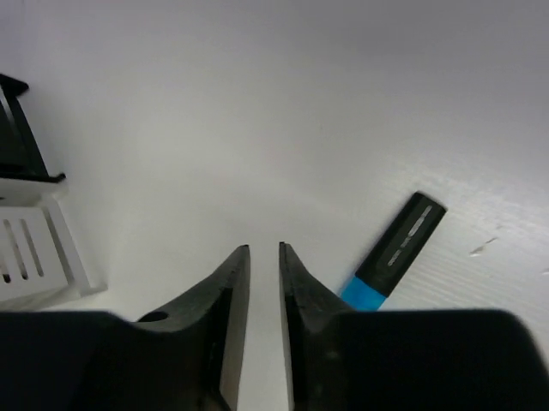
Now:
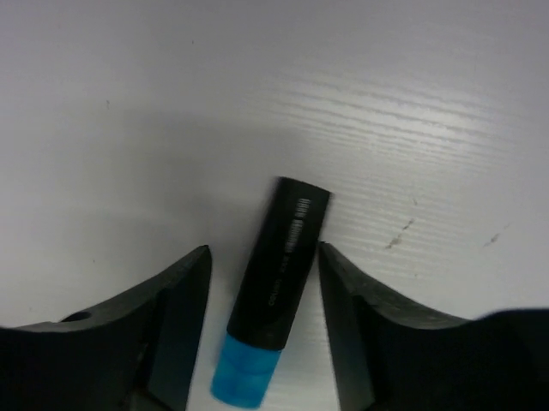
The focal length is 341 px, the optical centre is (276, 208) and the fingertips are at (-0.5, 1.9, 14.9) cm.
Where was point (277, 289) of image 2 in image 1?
[396, 256]
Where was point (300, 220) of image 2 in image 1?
[423, 218]
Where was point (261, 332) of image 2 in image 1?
[377, 279]
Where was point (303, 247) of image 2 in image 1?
[420, 236]
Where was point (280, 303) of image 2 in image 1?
[396, 265]
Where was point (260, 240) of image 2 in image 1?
[393, 225]
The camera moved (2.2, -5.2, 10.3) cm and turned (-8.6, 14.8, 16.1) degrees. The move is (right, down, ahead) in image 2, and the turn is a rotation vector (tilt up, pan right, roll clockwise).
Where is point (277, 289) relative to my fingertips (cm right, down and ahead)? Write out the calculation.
Match in image 1: (396, 256)
Lens distortion: small
Corrected for the turn = (396, 256) rotated by (8.6, -14.8, -16.1) degrees = (305, 183)
Disparity in y = 183 - 289 = -106 px
Pixels from centre = 183 - 208 = -25 px
Depth = (focal length * move down - pixels from centre * move ahead) / disparity = (341 * (-5.2) - (-25) * 10.3) / (-106) = (-1773.2 - (-257.5)) / (-106) = -1515.7 / (-106) = 14.3 cm
Right of the camera = (x - centre x) * depth / focal length = (277 - 276) * 14.3 / 341 = 0.0 cm
Down from the camera = (y - centre y) * depth / focal length = (289 - 208) * 14.3 / 341 = 3.4 cm
From the fingertips = (right, down, depth) - fingertips = (0.0, 3.4, 14.3) - (-0.5, 1.9, 14.9) = (0.5, 1.5, -0.6) cm
Between the fingers? yes
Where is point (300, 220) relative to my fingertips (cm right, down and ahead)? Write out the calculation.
Match in image 1: (423, 218)
Lens distortion: small
Corrected for the turn = (423, 218) rotated by (8.6, -14.8, -16.1) degrees = (320, 141)
Disparity in y = 141 - 220 = -79 px
Pixels from centre = 141 - 208 = -67 px
Depth = (focal length * move down - pixels from centre * move ahead) / disparity = (341 * (-5.2) - (-67) * 10.3) / (-79) = (-1773.2 - (-690.1)) / (-79) = -1083.1 / (-79) = 13.7 cm
Right of the camera = (x - centre x) * depth / focal length = (300 - 276) * 13.7 / 341 = 1.0 cm
Down from the camera = (y - centre y) * depth / focal length = (220 - 208) * 13.7 / 341 = 0.5 cm
From the fingertips = (right, down, depth) - fingertips = (1.0, 0.5, 13.7) - (-0.5, 1.9, 14.9) = (1.5, -1.4, -1.2) cm
Between the fingers? no
